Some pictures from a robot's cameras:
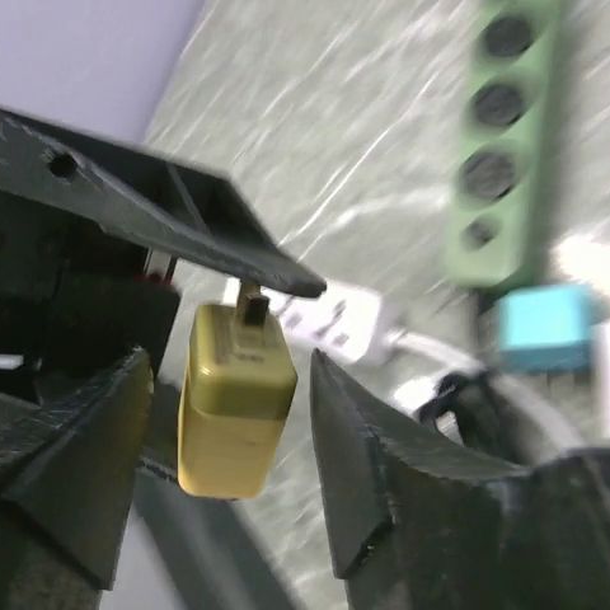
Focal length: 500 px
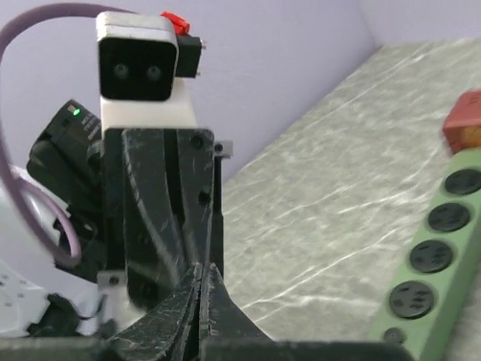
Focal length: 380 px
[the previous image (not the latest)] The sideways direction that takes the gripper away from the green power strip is left.
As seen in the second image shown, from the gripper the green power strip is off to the right.
